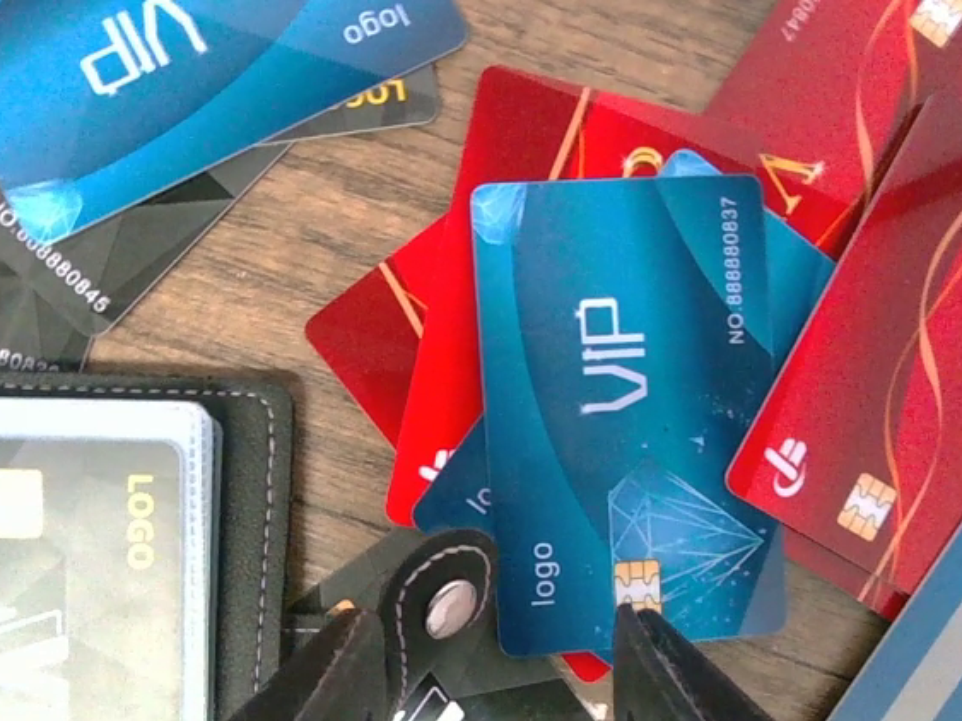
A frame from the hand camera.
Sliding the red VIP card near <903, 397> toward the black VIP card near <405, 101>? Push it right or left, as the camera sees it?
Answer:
Left.
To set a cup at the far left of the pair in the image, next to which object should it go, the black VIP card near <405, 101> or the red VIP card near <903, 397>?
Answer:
The black VIP card.
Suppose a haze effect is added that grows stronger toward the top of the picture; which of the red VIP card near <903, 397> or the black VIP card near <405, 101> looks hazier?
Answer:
The black VIP card.
